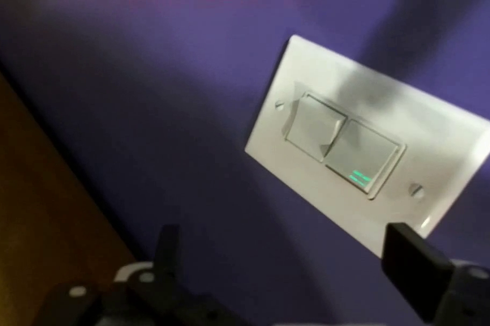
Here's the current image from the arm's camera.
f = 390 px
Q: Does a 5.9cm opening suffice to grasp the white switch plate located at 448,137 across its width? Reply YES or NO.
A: NO
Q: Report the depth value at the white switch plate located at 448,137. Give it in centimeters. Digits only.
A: 17.4
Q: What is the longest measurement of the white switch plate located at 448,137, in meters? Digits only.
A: 0.122
